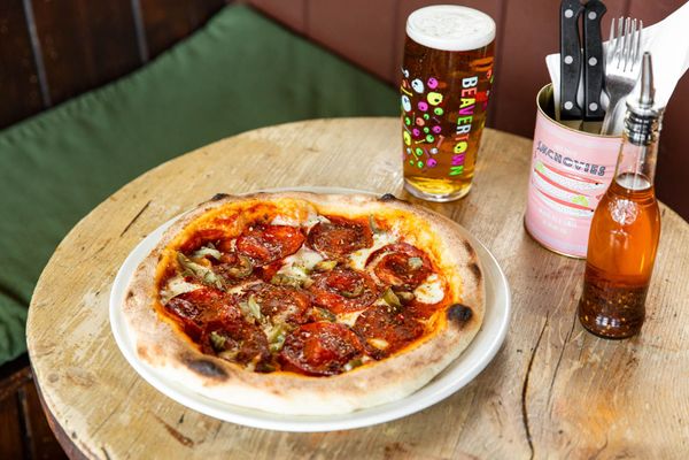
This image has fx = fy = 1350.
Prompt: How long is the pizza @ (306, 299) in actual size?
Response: 28.5 centimeters

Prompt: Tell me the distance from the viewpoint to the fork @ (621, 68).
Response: 109.4 centimeters

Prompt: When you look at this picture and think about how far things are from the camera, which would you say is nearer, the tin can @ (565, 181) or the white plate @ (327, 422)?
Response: the white plate

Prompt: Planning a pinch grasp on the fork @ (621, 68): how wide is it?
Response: 2.7 centimeters

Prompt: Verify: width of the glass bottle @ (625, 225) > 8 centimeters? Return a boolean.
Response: false

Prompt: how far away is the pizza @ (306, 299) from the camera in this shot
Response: 108.1 centimeters

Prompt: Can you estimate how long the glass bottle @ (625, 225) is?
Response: 21.8 centimeters

